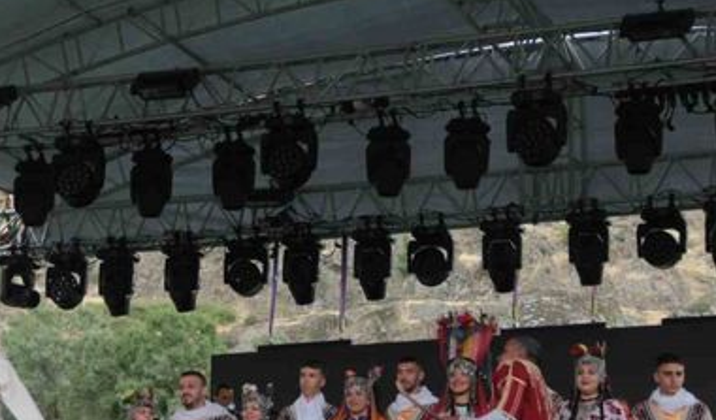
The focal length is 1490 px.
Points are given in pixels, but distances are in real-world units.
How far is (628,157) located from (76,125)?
4.50 meters

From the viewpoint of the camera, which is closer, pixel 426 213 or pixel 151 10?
pixel 151 10

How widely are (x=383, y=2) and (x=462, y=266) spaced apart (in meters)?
40.6

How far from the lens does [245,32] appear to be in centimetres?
1323

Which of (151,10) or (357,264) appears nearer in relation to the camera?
(151,10)

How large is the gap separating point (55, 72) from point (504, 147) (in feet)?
16.0

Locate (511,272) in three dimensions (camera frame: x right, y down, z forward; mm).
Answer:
(1568, 635, 15245)

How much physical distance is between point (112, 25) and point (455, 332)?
6965 mm

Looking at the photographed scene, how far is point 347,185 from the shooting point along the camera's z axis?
1672 centimetres

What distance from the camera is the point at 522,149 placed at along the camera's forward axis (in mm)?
11176

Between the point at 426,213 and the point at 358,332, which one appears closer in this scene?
the point at 426,213

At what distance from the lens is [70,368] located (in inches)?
1775

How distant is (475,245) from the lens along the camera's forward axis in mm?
55122

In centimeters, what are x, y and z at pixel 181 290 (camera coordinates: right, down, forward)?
(-194, 89, 1635)

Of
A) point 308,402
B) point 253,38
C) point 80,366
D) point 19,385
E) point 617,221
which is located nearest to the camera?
point 19,385

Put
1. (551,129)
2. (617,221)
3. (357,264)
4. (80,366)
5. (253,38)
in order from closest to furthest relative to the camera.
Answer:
(551,129), (253,38), (357,264), (80,366), (617,221)

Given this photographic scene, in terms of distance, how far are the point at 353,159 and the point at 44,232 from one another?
144 inches

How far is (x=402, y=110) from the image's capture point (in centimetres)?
1190

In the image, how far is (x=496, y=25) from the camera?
12600 mm

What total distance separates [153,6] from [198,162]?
3915mm

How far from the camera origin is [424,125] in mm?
15740

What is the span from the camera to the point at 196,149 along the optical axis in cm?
1606

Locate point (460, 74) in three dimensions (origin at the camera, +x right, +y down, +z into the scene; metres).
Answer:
(0.81, -1.07, 11.83)
